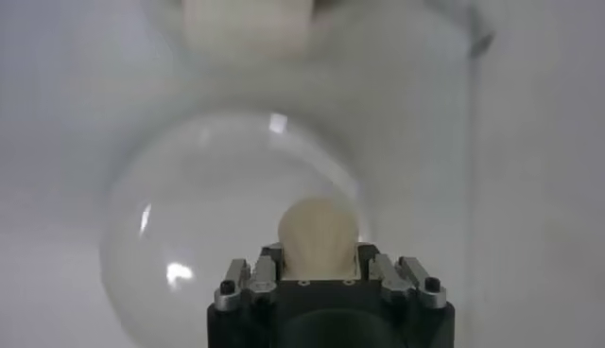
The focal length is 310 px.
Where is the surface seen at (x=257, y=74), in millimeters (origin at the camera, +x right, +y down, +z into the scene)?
(-60, -125, 381)

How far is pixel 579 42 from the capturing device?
464 millimetres

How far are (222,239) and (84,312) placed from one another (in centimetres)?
17.1

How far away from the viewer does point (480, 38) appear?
1.430 feet

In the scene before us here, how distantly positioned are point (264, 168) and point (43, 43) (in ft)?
0.941

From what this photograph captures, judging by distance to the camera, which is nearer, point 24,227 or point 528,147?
point 24,227

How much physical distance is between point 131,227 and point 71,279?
0.087 m

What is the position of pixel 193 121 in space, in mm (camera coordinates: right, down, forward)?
(-135, -65, 371)

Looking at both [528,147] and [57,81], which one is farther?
[528,147]

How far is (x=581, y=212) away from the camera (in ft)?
1.525

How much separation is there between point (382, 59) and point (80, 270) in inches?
17.63

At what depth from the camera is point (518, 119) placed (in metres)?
0.445

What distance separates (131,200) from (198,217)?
0.077m

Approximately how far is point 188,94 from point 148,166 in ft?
0.322

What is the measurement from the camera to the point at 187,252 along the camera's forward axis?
0.365 m

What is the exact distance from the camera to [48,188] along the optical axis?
34.9cm

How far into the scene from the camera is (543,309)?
453 mm

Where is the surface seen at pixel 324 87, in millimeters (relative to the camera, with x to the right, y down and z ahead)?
(24, -112, 396)

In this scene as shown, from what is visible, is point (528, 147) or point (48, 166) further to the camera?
point (528, 147)

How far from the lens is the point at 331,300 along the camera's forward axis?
14.6 cm

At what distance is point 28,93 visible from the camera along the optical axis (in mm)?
349
